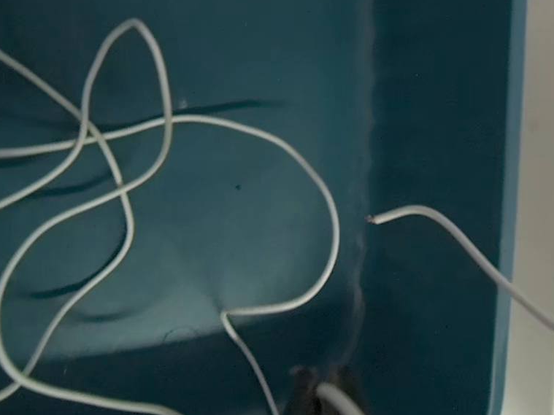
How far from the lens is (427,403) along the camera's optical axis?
0.165 meters

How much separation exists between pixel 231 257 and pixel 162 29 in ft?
0.244

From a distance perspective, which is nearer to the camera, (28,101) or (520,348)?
(28,101)

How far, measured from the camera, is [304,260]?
18.6cm

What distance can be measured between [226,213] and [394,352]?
0.075 metres

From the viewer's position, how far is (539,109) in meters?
0.149

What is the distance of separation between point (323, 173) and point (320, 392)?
0.326ft

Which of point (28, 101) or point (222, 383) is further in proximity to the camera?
point (222, 383)

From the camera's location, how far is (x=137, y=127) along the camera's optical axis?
157 millimetres

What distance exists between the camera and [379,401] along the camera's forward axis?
0.181m

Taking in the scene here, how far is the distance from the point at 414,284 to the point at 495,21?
8.5 cm

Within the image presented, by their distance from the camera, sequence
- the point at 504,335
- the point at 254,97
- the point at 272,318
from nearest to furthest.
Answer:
the point at 504,335 < the point at 254,97 < the point at 272,318

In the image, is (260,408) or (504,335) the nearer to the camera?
(504,335)

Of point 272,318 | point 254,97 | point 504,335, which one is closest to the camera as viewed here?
point 504,335

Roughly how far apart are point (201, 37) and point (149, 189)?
0.048 meters

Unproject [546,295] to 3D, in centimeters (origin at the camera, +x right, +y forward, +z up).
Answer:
(8.6, 15.5, -2.6)

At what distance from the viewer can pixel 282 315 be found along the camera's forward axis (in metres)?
0.188

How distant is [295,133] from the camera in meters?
0.173

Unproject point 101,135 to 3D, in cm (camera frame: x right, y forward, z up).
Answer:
(-5.2, 15.4, 2.1)

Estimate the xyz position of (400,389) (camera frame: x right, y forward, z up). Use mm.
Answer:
(43, 175, -56)

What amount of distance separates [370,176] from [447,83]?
0.048 meters

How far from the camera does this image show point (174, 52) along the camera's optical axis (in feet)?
0.508

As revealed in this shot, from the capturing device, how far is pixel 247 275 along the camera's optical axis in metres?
0.180
